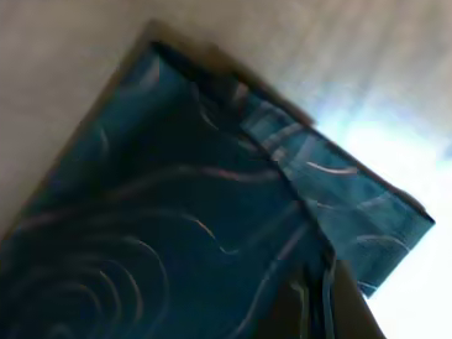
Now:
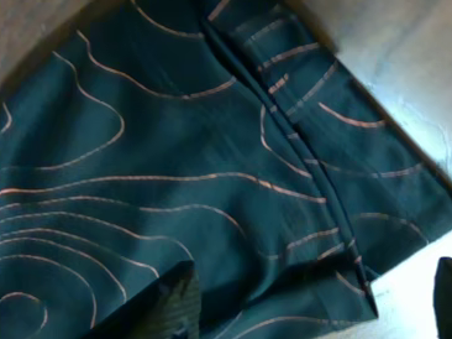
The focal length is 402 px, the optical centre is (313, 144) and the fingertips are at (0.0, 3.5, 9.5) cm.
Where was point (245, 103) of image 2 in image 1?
[260, 177]
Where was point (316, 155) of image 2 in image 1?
[313, 199]
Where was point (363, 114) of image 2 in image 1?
[340, 164]
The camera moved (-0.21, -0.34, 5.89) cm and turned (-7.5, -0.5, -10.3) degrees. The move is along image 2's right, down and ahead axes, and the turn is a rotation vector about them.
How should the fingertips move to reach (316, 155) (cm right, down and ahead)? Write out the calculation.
Match in image 1: (313, 199)
Lens distortion: small
Corrected for the turn = (313, 199) rotated by (7.5, 0.5, 10.3) degrees = (311, 146)
Disparity in y = 146 − 155 = -9 px, too small to triangulate
Depth by eye ≈ 14.8 cm
Right of the camera = (x − centre x) × depth / focal length = (316 − 313) × 14.8 / 402 = 0.1 cm
Down from the camera = (y − centre y) × depth / focal length = (155 − 144) × 14.8 / 402 = 0.4 cm
Offset = (right, down, depth) − fingertips = (0.1, 0.4, 14.8) − (0.0, 3.5, 9.5) = (0.1, -3.1, 5.3) cm
Is that point where the fingertips would close? no
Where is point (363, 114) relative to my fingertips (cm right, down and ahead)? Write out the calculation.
Match in image 1: (340, 164)
Lens distortion: small
Corrected for the turn = (340, 164) rotated by (7.5, 0.5, 10.3) degrees = (344, 116)
Disparity in x = 344 − 363 = -19 px
Pixels from centre = 344 − 313 = 31 px
Depth = (focal length × move right − pixels from centre × move ahead) / disparity = (402 × (-0.21) − 31 × 5.89) / (-19) = (-84.42 − 182.59) / (-19) = -267.01 / (-19) = 14.1 cm
Right of the camera = (x − centre x) × depth / focal length = (363 − 313) × 14.1 / 402 = 1.8 cm
Down from the camera = (y − centre y) × depth / focal length = (114 − 144) × 14.1 / 402 = -1.1 cm
Offset = (right, down, depth) − fingertips = (1.8, -1.1, 14.1) − (0.0, 3.5, 9.5) = (1.8, -4.6, 4.6) cm
Is that point where the fingertips would close? no
